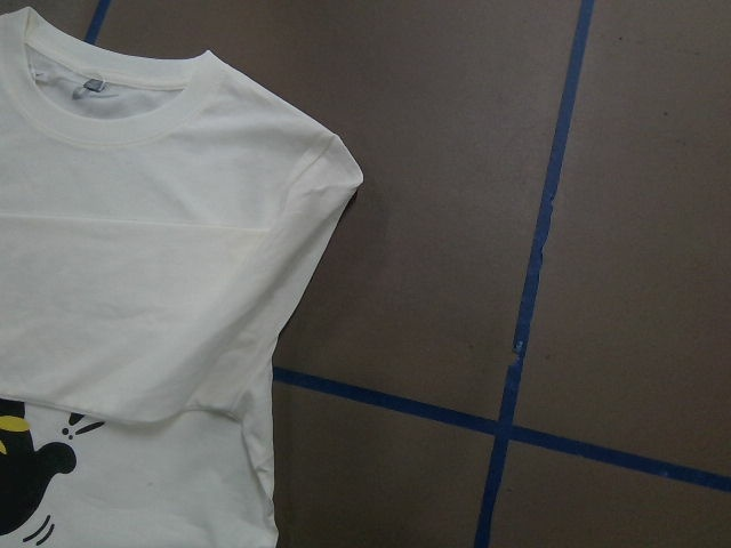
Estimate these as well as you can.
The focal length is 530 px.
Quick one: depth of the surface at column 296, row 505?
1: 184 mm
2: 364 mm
2
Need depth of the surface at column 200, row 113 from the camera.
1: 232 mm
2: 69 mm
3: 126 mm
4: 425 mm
4
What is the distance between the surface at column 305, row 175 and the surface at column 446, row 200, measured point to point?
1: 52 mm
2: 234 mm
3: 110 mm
3
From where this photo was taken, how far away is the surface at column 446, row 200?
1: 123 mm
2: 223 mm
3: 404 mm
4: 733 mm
3
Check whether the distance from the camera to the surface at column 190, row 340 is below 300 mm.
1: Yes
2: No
2
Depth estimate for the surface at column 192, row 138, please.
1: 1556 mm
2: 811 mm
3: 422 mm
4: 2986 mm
3
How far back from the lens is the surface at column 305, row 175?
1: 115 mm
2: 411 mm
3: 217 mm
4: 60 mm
2
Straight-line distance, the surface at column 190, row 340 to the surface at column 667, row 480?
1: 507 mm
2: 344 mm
2
